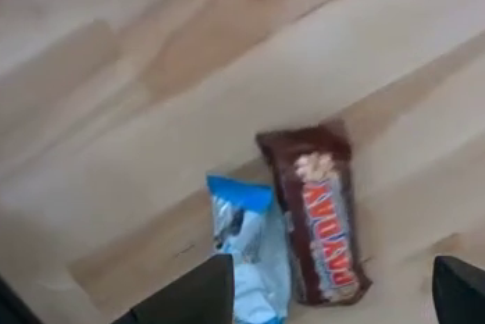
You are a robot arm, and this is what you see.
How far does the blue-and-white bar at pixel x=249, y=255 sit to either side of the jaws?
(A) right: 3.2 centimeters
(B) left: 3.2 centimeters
B
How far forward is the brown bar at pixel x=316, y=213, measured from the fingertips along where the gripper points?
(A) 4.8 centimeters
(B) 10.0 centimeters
B
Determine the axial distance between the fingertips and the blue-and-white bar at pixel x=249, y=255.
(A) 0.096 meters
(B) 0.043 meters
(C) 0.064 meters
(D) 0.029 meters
A
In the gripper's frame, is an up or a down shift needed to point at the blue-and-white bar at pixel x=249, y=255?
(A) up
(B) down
B
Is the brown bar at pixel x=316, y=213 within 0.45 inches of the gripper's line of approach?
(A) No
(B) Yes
A
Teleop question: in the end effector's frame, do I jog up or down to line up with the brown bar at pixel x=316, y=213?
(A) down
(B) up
A
